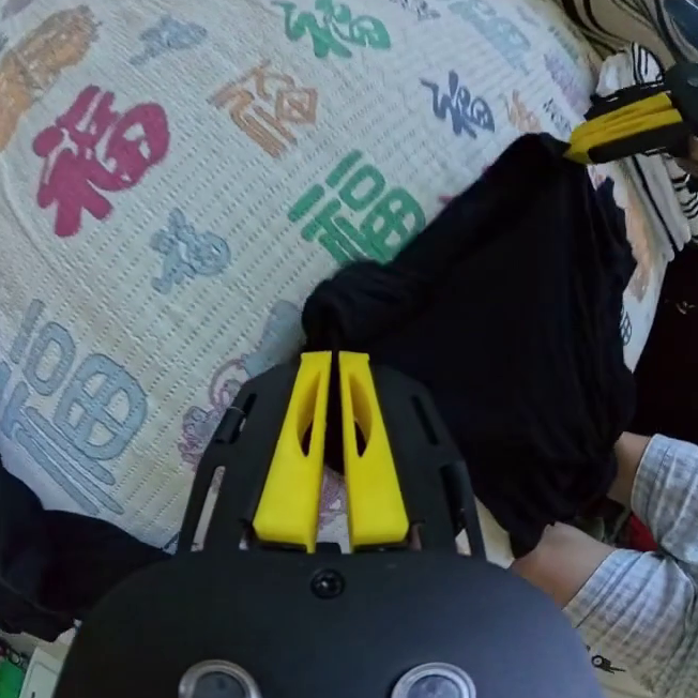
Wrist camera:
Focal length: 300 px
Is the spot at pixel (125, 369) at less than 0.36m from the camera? Yep
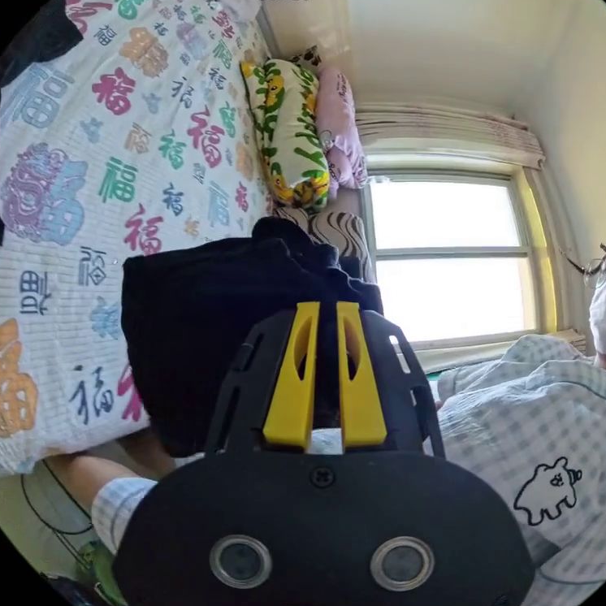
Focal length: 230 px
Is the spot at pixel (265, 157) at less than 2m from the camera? Yep
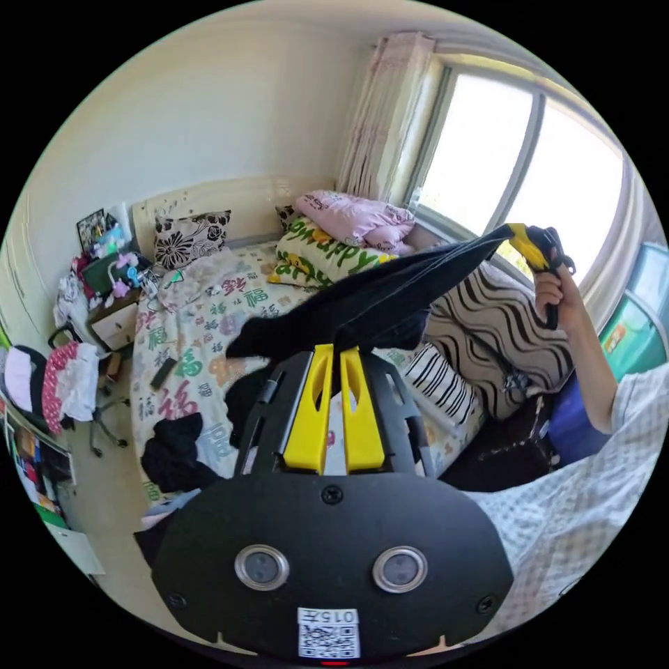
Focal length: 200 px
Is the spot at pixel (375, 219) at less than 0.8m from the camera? Nope
